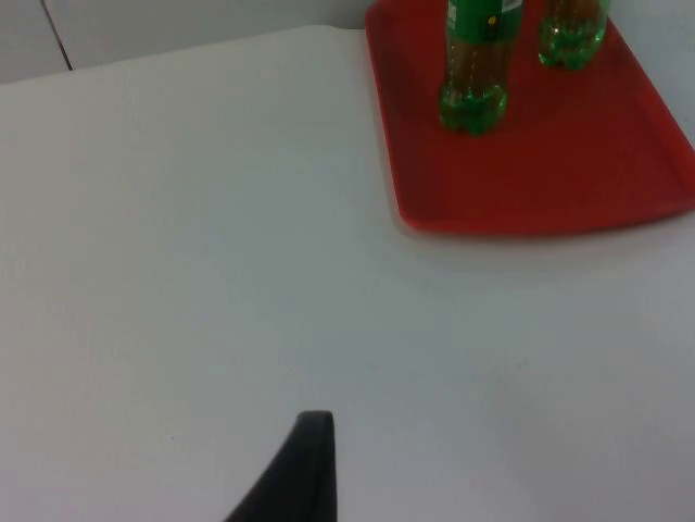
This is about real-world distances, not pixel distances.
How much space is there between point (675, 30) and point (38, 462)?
724 millimetres

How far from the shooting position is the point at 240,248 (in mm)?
536

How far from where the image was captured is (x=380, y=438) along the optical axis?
1.399ft

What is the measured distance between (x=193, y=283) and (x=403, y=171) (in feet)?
0.663

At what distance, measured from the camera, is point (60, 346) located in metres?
0.481

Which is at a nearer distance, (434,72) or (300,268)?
(300,268)

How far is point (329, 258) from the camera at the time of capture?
526mm

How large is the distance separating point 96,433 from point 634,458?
340 mm

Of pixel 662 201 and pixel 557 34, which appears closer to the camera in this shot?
pixel 662 201

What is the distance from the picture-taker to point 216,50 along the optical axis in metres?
0.724

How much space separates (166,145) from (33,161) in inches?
4.75

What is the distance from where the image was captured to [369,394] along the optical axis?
1.466 ft

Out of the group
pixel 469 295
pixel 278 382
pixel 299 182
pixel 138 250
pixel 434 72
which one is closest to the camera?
pixel 278 382

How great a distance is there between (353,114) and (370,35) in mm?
114

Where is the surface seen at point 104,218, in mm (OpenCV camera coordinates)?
(-208, -47, 564)

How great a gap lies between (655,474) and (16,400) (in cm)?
41.3

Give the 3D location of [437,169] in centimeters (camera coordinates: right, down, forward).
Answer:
(7.5, -9.1, 58.3)

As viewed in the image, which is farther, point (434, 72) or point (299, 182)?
point (434, 72)

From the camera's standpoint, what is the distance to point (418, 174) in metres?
0.579

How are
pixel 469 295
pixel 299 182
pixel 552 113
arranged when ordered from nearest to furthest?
1. pixel 469 295
2. pixel 299 182
3. pixel 552 113

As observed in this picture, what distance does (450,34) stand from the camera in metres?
0.550

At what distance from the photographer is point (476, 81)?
572 millimetres

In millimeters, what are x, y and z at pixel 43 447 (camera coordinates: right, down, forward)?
(-197, 111, 431)
